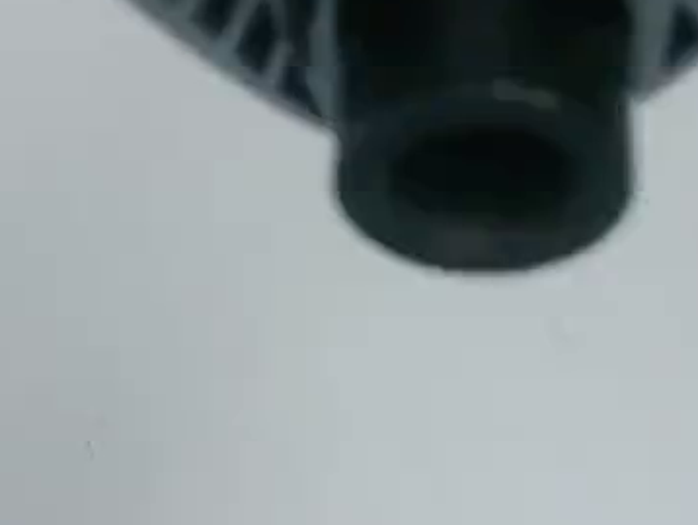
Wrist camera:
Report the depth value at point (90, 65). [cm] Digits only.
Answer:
26.7
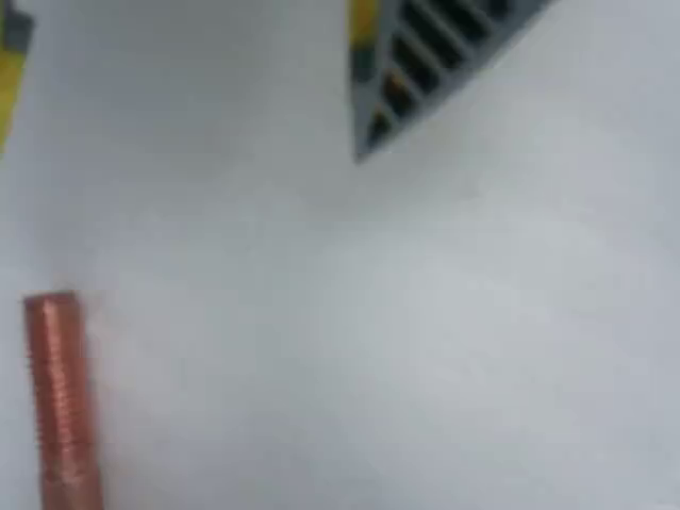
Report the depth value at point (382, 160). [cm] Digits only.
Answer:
18.5
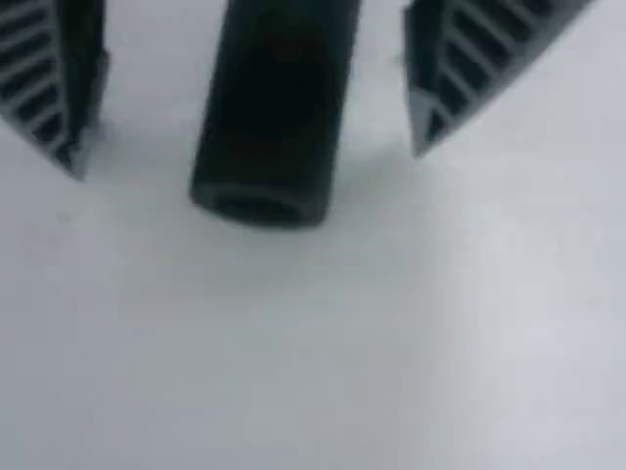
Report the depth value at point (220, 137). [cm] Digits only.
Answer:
10.4
